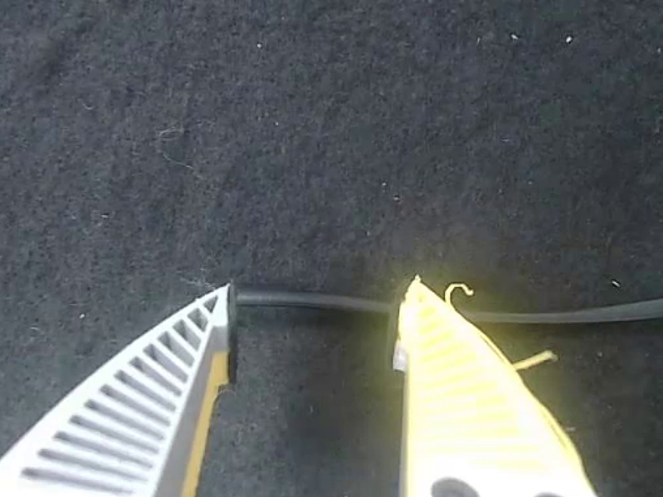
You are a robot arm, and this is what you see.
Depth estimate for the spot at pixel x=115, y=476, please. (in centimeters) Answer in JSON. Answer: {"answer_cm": 7.5}
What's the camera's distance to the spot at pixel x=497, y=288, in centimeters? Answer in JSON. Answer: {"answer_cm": 16.0}
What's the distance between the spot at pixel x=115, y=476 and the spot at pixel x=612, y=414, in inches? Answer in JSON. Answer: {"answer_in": 5.0}
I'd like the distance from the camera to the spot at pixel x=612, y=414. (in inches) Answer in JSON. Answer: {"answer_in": 6.1}
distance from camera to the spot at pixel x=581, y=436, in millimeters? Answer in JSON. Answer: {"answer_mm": 155}
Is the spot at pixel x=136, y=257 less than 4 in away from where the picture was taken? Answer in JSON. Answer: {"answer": false}
